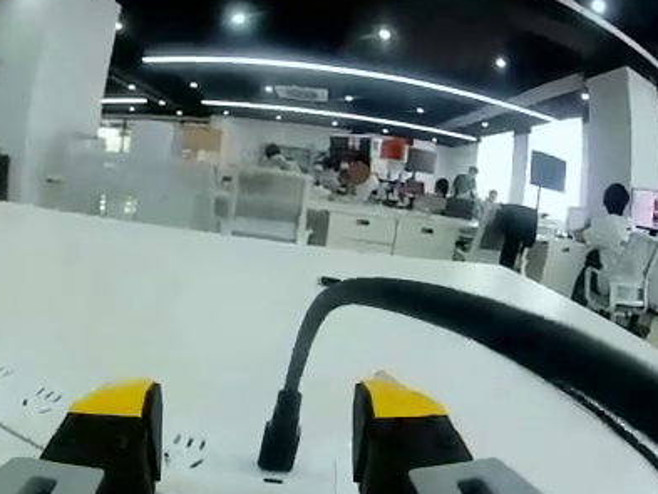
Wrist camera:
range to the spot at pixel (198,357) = 23.3 cm
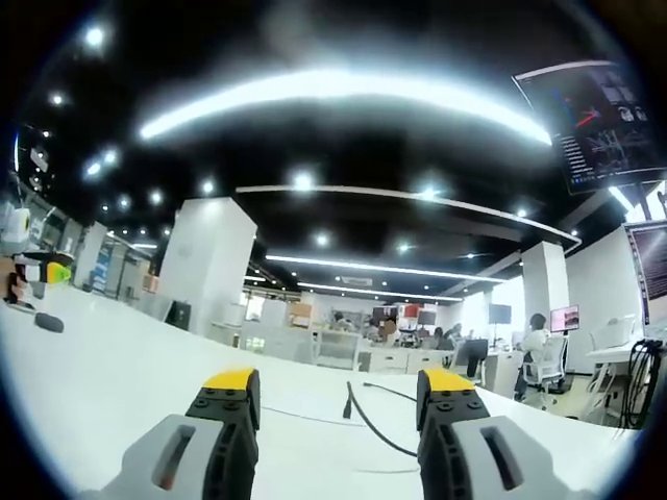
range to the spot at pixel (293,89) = 123.5 cm
